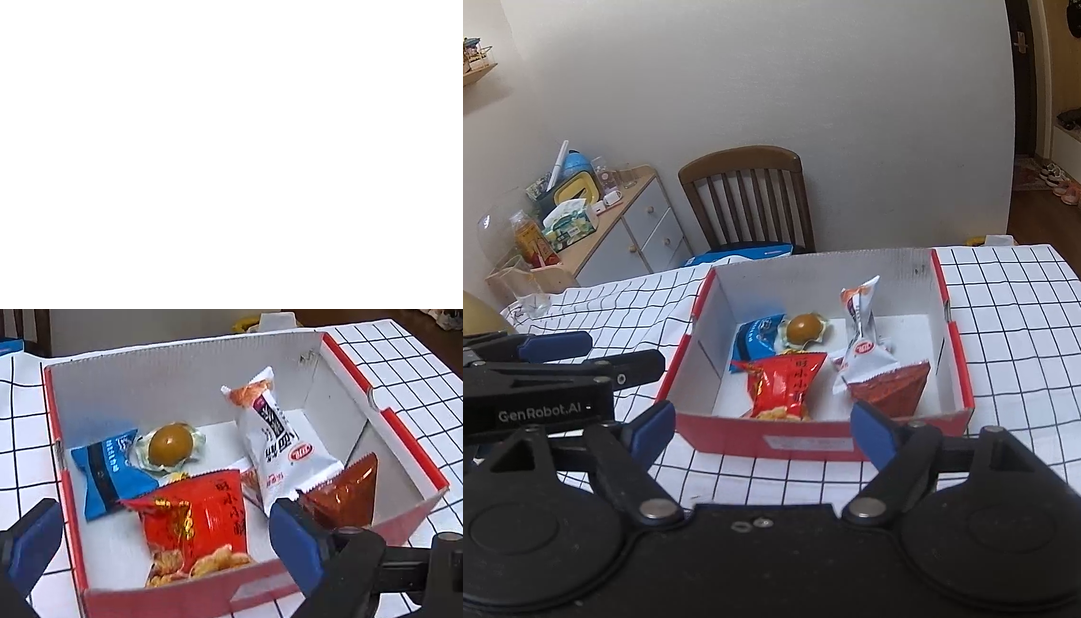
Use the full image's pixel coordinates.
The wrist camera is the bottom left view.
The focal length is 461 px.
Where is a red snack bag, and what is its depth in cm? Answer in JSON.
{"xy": [197, 521], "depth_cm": 32.3}
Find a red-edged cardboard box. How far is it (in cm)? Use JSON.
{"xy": [404, 435], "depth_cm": 34.2}
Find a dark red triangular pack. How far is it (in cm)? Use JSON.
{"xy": [346, 493], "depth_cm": 32.9}
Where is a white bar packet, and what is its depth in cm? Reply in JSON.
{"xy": [272, 442], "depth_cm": 37.7}
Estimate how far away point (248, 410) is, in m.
0.40
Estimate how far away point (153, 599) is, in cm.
25.3
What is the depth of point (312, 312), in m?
2.14
